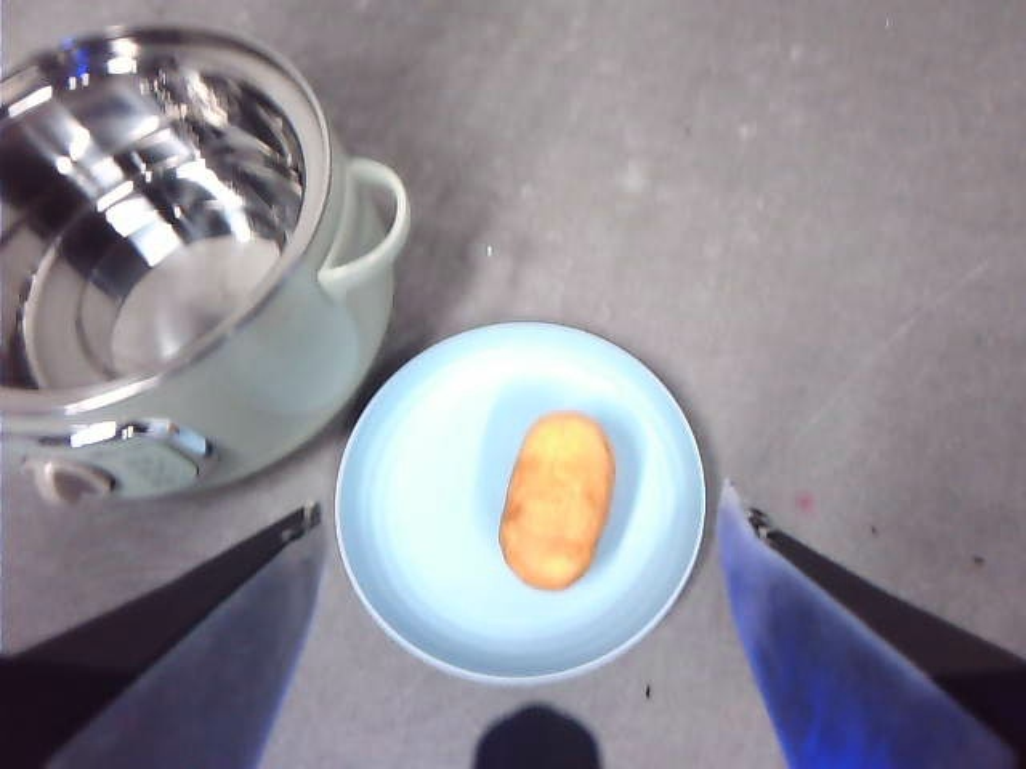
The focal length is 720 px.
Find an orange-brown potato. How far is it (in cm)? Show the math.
Pixel: (557, 499)
Endpoints: (537, 586), (580, 414)
Apparent span = sqrt((580 - 537)^2 + (586 - 414)^2) = 177 px
Physical span ≈ 8.8 cm
Distance = focal length * physical span / apparent span = 720 * 8.8 / 177 = 35.8 cm
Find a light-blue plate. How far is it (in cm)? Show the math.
Pixel: (419, 513)
Endpoints: (335, 503), (706, 503)
Apparent span = 706 - 335 = 371 px
Physical span ≈ 19.9 cm
Distance = focal length * physical span / apparent span = 720 * 19.9 / 371 = 38.6 cm
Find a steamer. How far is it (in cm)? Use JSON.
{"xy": [178, 258], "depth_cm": 47.0}
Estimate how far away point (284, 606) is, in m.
0.109
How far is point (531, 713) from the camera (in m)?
0.365
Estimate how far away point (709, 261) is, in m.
0.464
